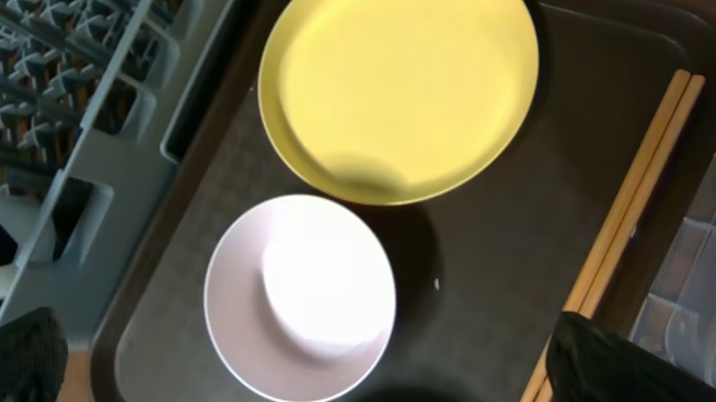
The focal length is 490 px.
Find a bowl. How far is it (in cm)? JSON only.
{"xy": [299, 283], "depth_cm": 33.0}
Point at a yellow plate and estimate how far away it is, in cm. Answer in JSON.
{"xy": [400, 63], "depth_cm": 34.2}
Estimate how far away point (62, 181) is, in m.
0.301
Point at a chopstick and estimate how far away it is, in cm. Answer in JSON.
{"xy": [685, 88], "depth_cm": 27.6}
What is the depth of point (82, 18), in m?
0.441
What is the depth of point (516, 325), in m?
0.283
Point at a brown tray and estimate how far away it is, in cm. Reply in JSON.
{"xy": [493, 238], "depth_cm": 29.8}
